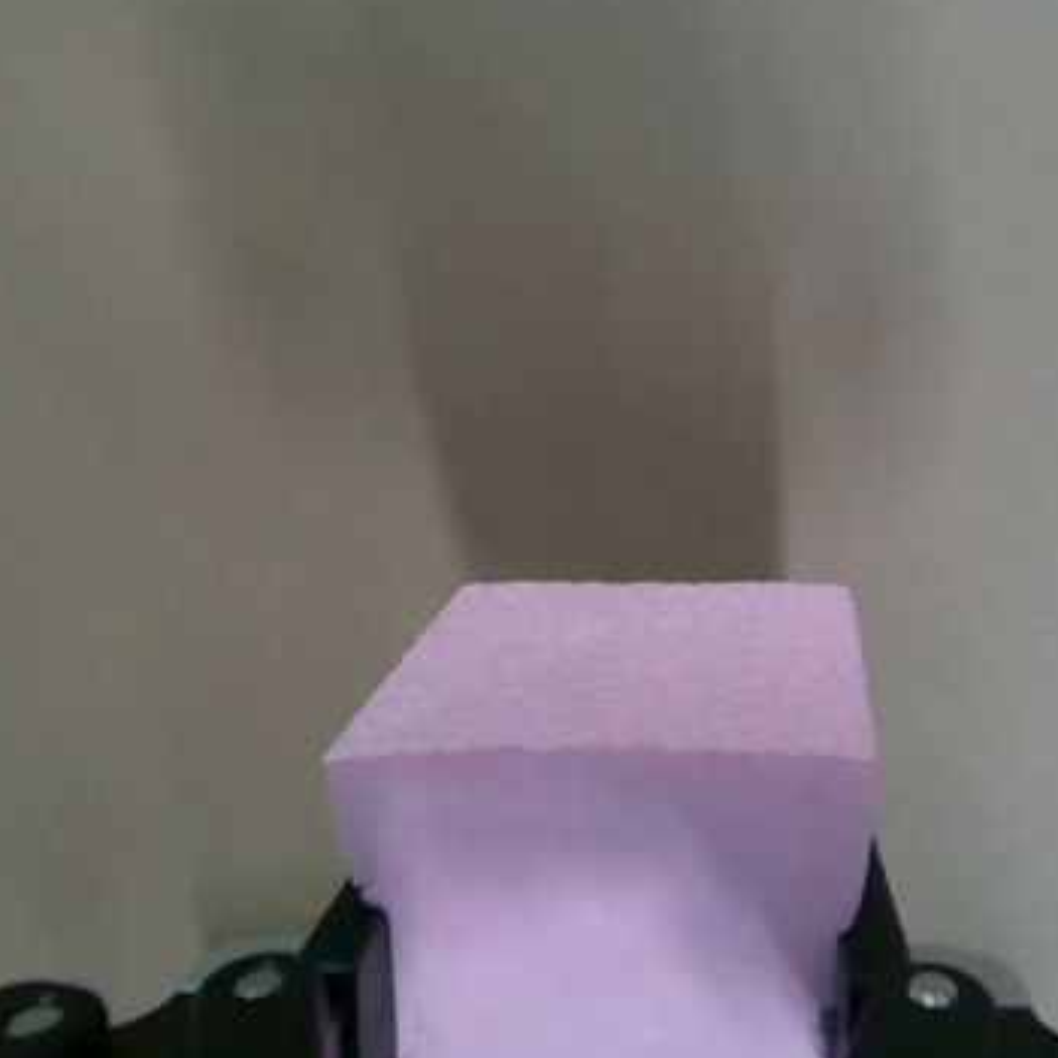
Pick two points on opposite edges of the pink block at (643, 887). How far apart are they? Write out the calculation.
Physical span: about 5.5 cm
Endpoints: (361, 887), (860, 887)
Span in the image = 860 - 361 = 499 px
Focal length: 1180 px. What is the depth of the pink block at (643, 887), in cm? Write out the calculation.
Distance from the camera = focal length * physical span / span in the image = 1180 * 5.5 / 499 = 13.0 cm
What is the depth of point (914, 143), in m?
0.214
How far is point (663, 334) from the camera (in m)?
0.230
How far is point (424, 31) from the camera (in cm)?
22.7
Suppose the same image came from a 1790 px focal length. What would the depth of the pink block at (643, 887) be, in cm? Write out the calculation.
Distance from the camera = focal length * physical span / span in the image = 1790 * 5.5 / 499 = 19.7 cm
